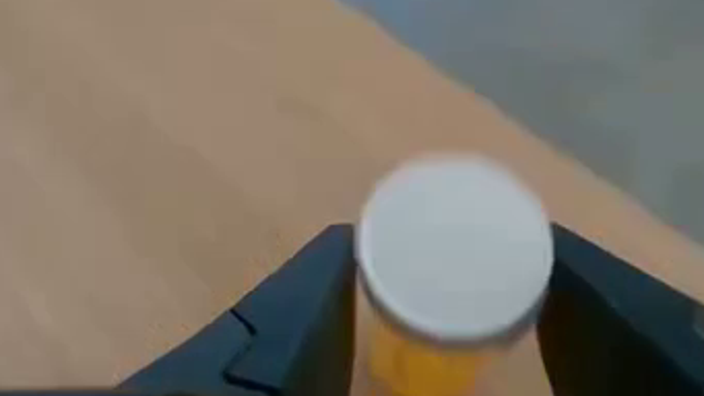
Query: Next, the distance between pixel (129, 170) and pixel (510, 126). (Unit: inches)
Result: Approx. 3.8 in.
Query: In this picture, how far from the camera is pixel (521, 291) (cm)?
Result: Approx. 8.5 cm.
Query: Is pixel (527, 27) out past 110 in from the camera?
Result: No.
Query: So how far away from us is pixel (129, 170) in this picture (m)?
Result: Approx. 0.166 m.
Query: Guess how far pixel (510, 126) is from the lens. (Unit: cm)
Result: Approx. 17.1 cm.
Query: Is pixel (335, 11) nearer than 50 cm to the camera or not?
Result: Yes.
